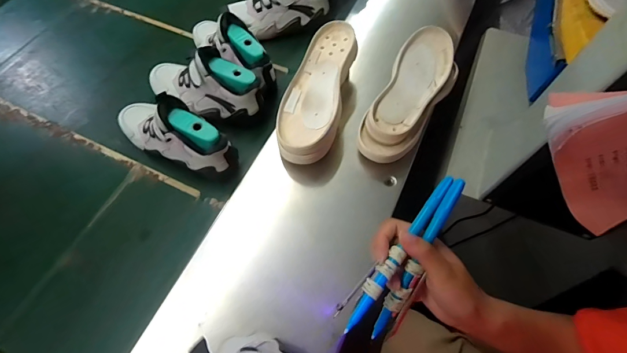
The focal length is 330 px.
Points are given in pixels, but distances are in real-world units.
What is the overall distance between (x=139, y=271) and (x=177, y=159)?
0.583ft

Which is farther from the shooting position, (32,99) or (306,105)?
(32,99)

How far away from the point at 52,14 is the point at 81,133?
35.9cm

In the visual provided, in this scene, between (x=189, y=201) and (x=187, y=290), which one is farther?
(x=189, y=201)

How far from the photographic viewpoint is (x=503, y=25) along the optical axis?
885mm

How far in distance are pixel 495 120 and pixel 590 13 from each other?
0.198 meters

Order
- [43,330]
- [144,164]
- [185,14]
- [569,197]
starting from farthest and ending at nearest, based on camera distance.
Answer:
[185,14] → [144,164] → [43,330] → [569,197]

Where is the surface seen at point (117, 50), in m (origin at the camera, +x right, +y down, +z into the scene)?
(-0.418, -0.270, 0.694)

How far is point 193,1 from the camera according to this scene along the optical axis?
2.502ft

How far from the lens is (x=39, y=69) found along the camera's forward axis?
66.2cm

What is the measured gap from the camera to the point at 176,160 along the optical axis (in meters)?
0.526

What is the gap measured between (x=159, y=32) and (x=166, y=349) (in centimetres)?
63.2

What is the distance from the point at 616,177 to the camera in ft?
1.130

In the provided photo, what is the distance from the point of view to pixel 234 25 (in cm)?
55.2

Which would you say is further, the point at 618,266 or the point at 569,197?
the point at 618,266

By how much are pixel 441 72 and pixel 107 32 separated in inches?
27.63

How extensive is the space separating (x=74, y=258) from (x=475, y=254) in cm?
75.0

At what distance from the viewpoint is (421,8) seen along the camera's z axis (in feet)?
3.162

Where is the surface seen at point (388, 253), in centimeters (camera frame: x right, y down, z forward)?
(6.7, 6.9, 29.1)

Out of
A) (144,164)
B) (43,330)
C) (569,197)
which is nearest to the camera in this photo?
(569,197)

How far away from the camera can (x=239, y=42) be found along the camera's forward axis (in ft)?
1.794

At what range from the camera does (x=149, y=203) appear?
20.50 inches

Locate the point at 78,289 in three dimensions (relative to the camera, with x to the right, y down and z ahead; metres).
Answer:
(-0.337, 0.163, 0.468)
